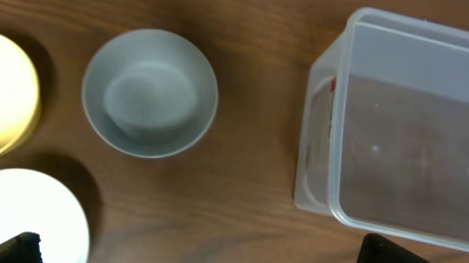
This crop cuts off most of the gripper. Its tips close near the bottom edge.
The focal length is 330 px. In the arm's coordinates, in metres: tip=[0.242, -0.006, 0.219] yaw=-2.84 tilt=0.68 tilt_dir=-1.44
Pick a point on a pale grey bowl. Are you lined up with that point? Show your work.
Pale grey bowl: at (150, 83)
Going straight down, the gripper lands at: (158, 219)
Offset right in the image ≈ -0.013 m
Offset up in the image ≈ 0.137 m
Image right, in the arm's axes = (cos(yaw), sin(yaw)) = (cos(-2.84), sin(-2.84)) = (-0.955, -0.297)
Image up, in the arm's axes = (-sin(yaw), cos(yaw)) = (0.297, -0.955)
Move = offset right × image right + offset up × image up = -0.013 × (-0.955, -0.297) + 0.137 × (0.297, -0.955) = (0.053, -0.127) m
New position = tip + move = (0.242, -0.006) + (0.053, -0.127) = (0.295, -0.133) m
Length of the move = √(0.053² + (-0.127)²) = 0.138 m
Lined up (within 0.02 m)? 0.138 ≥ 0.02, so no
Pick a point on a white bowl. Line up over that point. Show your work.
White bowl: at (14, 201)
Going straight down, the gripper lands at: (158, 219)
Offset right in the image ≈ -0.131 m
Offset up in the image ≈ 0.014 m
Image right, in the arm's axes = (cos(yaw), sin(yaw)) = (cos(-2.84), sin(-2.84)) = (-0.955, -0.297)
Image up, in the arm's axes = (-sin(yaw), cos(yaw)) = (0.297, -0.955)
Move = offset right × image right + offset up × image up = -0.131 × (-0.955, -0.297) + 0.014 × (0.297, -0.955) = (0.129, 0.026) m
New position = tip + move = (0.242, -0.006) + (0.129, 0.026) = (0.371, 0.020) m
Length of the move = √(0.129² + 0.026²) = 0.132 m
Lined up already (within 0.02 m)? 0.132 ≥ 0.02, so no
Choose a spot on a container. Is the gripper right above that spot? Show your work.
Container: at (409, 163)
Going straight down, the gripper lands at: (158, 219)
Offset right in the image ≈ 0.275 m
Offset up in the image ≈ 0.061 m
Image right, in the arm's axes = (cos(yaw), sin(yaw)) = (cos(-2.84), sin(-2.84)) = (-0.955, -0.297)
Image up, in the arm's axes = (-sin(yaw), cos(yaw)) = (0.297, -0.955)
Move = offset right × image right + offset up × image up = 0.275 × (-0.955, -0.297) + 0.061 × (0.297, -0.955) = (-0.245, -0.140) m
New position = tip + move = (0.242, -0.006) + (-0.245, -0.140) = (-0.003, -0.146) m
Length of the move = √((-0.245)² + (-0.140)²) = 0.282 m
Lined up (within 0.02 m)? 0.282 ≥ 0.02, so no
